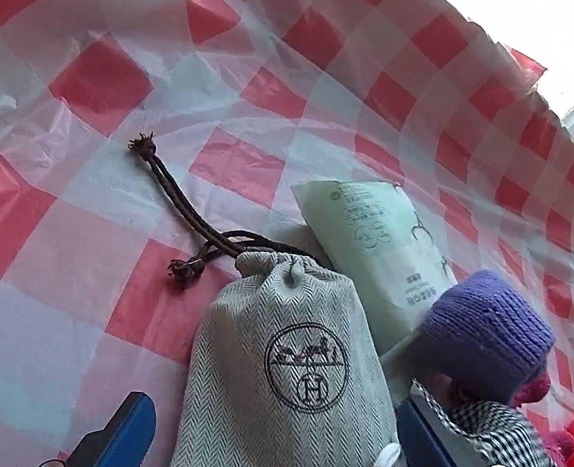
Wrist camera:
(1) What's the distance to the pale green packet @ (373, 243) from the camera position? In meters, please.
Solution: 0.188 m.
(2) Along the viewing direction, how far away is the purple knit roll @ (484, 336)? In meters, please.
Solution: 0.145 m.
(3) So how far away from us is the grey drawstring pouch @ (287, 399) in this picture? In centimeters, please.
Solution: 11.5 cm.
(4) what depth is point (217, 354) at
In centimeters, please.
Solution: 13.2 cm.
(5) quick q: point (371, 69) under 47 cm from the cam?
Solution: Yes.
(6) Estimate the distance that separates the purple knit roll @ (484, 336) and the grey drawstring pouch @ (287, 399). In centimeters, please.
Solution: 9.9 cm.
